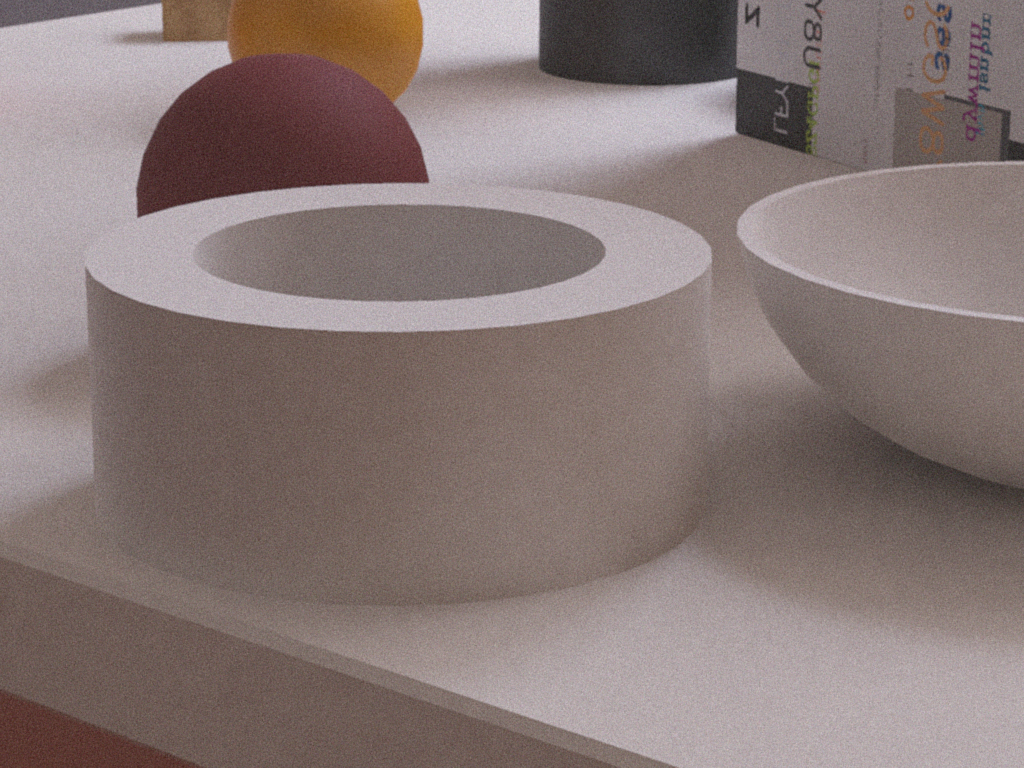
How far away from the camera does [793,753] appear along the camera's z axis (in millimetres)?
405

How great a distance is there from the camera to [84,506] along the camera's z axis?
512mm

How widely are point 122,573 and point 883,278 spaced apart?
0.628 ft

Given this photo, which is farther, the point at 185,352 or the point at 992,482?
the point at 992,482

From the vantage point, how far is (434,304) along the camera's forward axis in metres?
0.466

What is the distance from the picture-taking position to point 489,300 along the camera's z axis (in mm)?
469

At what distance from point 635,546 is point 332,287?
0.319 feet

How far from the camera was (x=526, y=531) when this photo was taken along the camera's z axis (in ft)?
1.523

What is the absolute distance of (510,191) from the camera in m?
0.552

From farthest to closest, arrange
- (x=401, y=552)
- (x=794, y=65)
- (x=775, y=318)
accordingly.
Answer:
(x=794, y=65)
(x=775, y=318)
(x=401, y=552)

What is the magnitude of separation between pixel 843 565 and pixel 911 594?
1.7 centimetres

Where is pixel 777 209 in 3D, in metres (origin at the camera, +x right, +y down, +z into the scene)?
(0.055, -0.036, 0.564)

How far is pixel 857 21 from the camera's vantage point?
79.4 cm

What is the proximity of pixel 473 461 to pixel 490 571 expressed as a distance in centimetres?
2.0

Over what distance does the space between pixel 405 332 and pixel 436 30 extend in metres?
0.615

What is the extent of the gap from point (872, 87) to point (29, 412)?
316 mm

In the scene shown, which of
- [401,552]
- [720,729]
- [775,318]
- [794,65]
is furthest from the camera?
[794,65]

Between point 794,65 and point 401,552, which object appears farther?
point 794,65

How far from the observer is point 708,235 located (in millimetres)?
724

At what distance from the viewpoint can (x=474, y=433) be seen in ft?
1.496

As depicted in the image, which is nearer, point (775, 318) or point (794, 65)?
point (775, 318)

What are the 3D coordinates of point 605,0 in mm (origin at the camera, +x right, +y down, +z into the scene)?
(32, -130, 932)

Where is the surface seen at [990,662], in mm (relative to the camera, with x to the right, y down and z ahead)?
(77, 45, 439)
